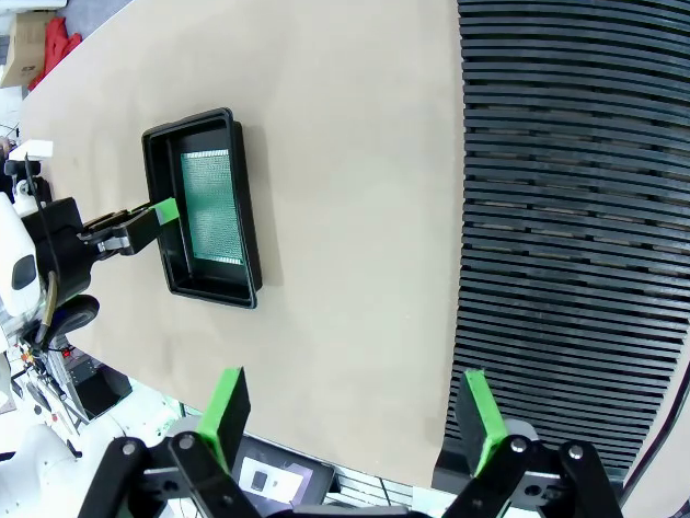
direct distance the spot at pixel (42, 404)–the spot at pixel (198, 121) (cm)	246
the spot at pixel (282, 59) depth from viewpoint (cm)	31
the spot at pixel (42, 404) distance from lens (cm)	177
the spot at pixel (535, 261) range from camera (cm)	24
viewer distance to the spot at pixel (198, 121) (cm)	33
